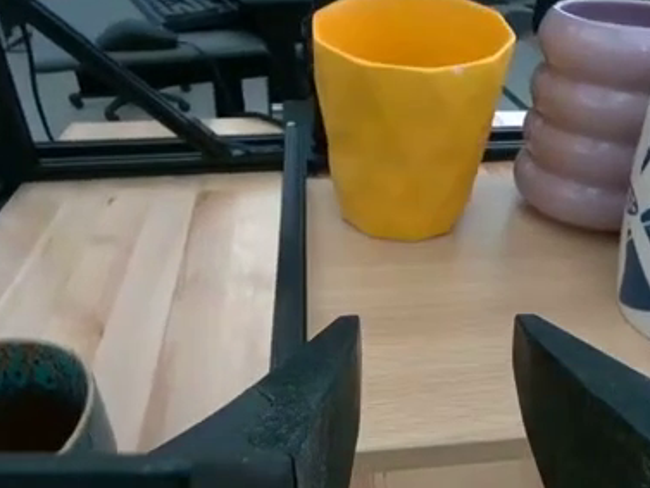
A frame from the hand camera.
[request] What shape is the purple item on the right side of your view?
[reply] Stacked rounded rings
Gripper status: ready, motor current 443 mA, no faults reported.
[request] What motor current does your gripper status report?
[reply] 443 mA
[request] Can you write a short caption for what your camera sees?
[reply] A gripper reaches toward several colorful cups on a light wooden surface.
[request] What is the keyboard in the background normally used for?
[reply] Typing on a computer
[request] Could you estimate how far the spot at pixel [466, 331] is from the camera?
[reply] ~228 mm
